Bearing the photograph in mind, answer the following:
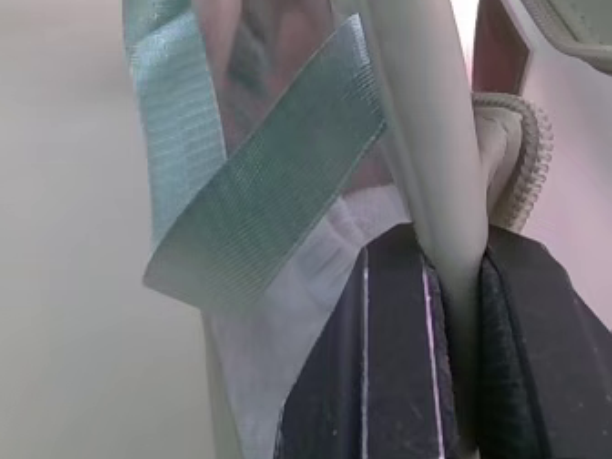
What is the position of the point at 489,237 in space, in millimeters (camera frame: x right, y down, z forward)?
(20, 1, 79)

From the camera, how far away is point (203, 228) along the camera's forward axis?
5.46 inches

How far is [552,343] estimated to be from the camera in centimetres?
6.4

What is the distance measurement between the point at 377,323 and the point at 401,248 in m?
0.013

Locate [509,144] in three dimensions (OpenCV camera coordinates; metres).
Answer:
(0.026, -0.011, 0.090)

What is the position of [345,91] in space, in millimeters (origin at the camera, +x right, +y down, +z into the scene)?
(5, -18, 96)

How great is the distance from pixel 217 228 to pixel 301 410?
7.5cm

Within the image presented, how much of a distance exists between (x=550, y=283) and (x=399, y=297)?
0.016 meters

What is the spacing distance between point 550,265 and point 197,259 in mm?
83

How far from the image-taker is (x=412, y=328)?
6.7 centimetres

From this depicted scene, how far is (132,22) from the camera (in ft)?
0.691

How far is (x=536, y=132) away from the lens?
93 millimetres

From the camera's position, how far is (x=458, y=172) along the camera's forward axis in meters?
0.078

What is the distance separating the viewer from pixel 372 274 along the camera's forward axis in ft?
0.246

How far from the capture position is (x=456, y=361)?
0.077m

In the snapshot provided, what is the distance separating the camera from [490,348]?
7.1 cm

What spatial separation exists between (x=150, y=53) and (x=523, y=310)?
0.157 meters
